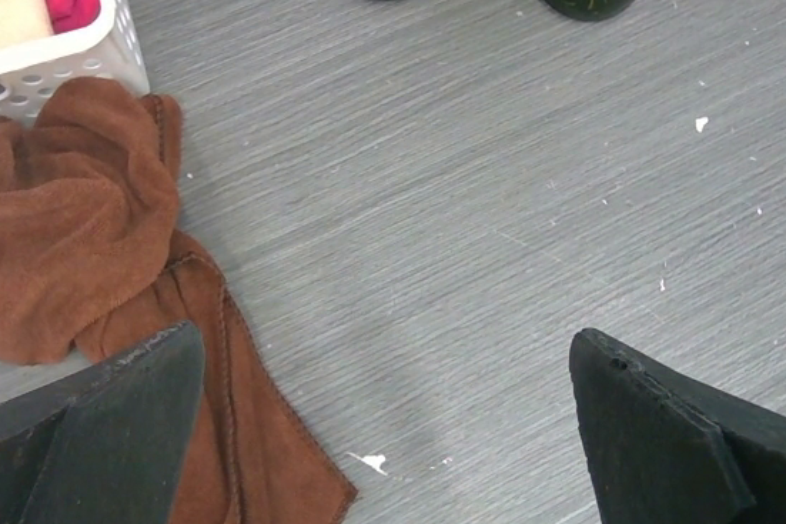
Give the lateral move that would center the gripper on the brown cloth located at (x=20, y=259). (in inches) 6.6in left.
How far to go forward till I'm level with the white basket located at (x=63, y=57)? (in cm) Around 17.0cm.
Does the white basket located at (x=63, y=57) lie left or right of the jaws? Left.
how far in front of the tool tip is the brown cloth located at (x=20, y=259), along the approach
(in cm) Around 9.6cm.
